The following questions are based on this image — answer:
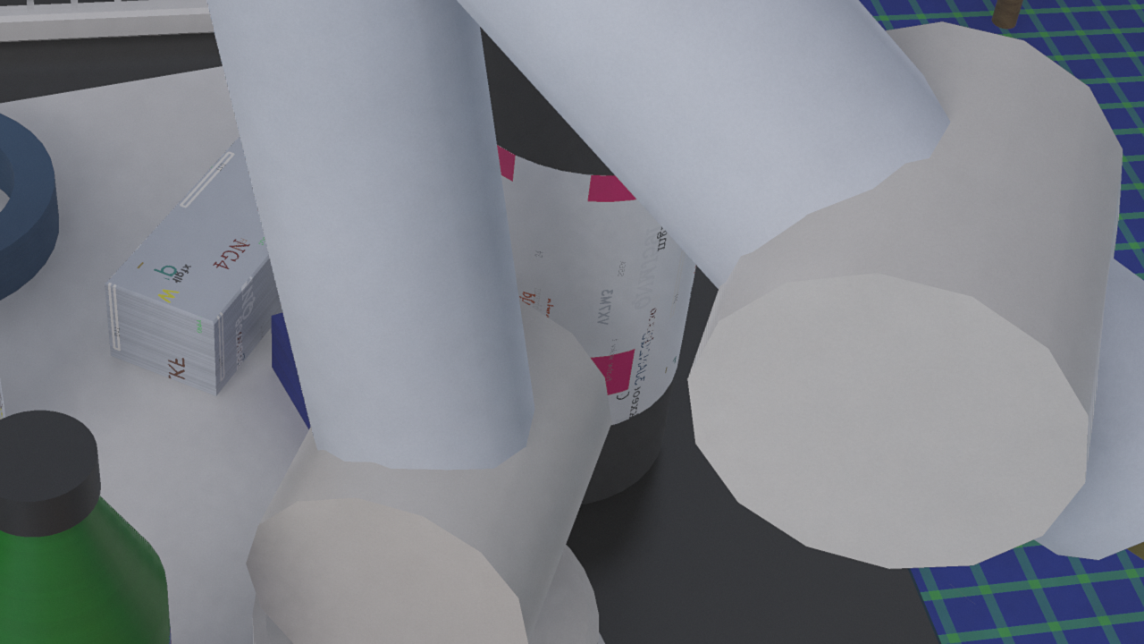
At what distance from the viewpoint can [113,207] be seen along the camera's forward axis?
82.0 centimetres

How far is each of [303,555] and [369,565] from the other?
0.79 inches

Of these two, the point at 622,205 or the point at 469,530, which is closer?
the point at 469,530

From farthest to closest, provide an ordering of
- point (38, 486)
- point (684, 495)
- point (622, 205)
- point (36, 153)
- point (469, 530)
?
1. point (36, 153)
2. point (684, 495)
3. point (622, 205)
4. point (469, 530)
5. point (38, 486)

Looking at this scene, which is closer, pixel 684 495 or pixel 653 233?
pixel 653 233

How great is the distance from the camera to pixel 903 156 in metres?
0.421

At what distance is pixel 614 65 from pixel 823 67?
0.142ft

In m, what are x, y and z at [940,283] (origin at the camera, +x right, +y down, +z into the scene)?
(0.072, -0.007, 0.395)

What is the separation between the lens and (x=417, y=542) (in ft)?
1.809

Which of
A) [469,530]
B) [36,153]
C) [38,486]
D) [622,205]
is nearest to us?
[38,486]

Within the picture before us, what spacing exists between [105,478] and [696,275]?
256 mm

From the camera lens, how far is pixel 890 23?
89.20 inches

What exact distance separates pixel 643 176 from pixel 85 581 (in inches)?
7.05

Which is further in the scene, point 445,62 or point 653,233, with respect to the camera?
point 653,233

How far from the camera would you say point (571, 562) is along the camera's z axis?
0.664 meters

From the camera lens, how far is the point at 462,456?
0.557 metres

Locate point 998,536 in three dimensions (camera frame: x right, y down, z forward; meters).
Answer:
(0.092, 0.046, 0.433)

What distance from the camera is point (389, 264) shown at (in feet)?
1.669

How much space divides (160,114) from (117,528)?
1.273ft

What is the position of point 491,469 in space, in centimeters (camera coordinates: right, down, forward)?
(-2.3, 4.1, 56.5)

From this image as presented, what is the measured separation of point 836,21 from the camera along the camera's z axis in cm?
42.3

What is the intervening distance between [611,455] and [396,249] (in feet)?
0.748

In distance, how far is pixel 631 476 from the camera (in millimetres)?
734
